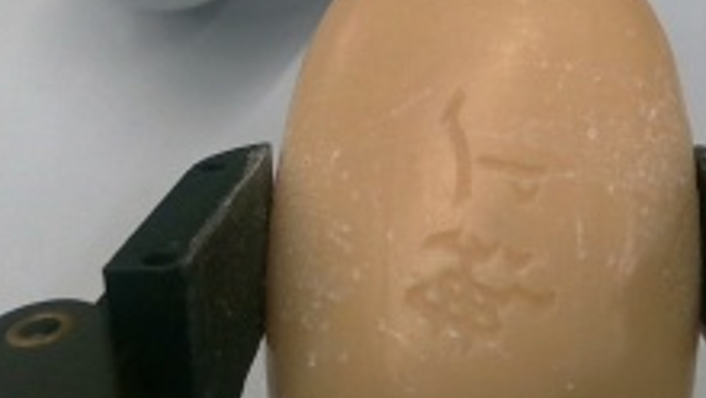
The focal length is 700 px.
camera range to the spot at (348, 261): 8.0 centimetres
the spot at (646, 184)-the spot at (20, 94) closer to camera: The spot at (646, 184)
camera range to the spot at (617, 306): 7.6 centimetres
